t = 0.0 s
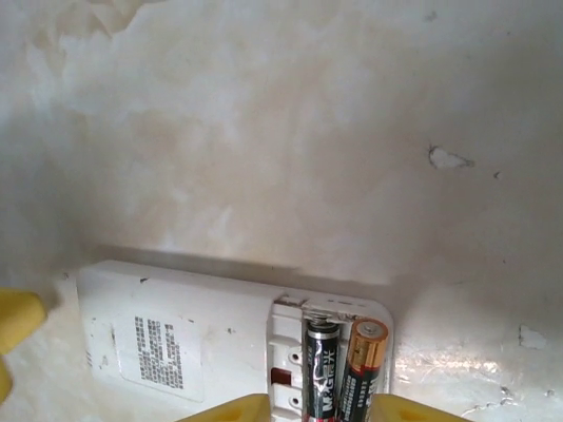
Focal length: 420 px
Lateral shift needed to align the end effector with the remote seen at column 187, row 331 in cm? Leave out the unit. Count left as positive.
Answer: 4.6
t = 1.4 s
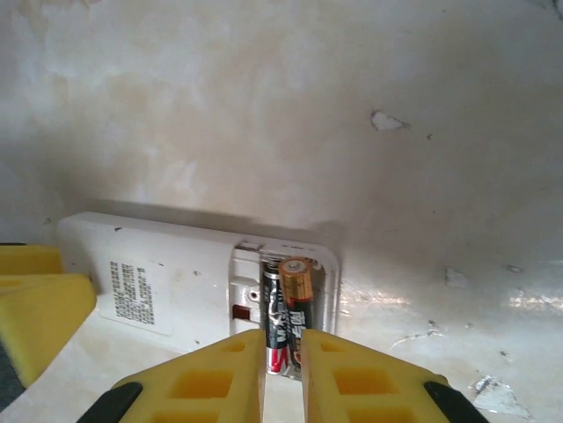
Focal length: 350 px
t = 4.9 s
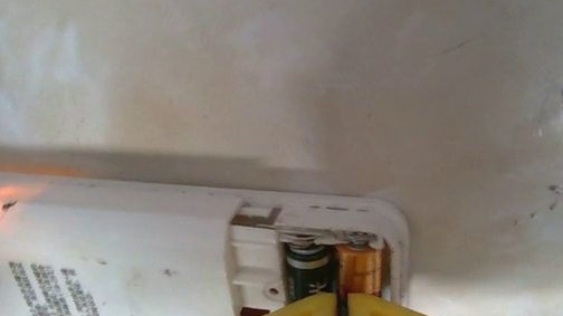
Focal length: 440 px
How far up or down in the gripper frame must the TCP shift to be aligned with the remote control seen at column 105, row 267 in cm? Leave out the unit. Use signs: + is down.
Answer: -0.7
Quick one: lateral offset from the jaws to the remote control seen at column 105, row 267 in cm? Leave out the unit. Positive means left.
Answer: 5.3
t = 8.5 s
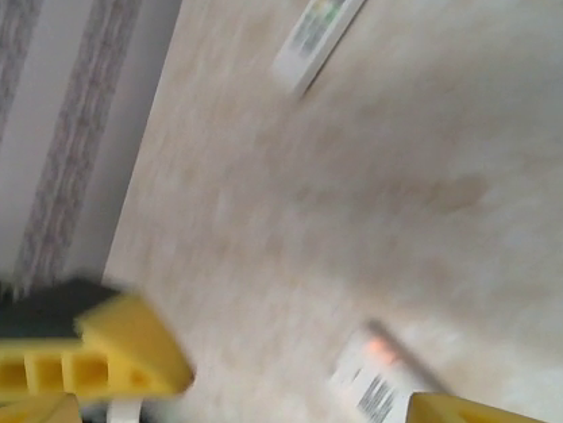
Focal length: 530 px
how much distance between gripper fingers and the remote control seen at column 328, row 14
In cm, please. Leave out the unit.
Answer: 43.8
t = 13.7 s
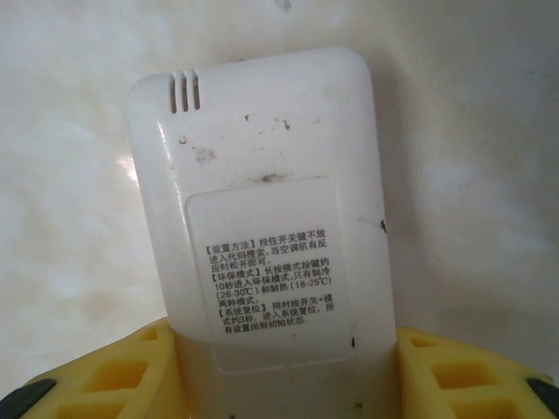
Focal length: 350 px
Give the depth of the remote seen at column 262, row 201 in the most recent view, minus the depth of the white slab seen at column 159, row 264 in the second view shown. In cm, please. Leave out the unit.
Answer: -6.1
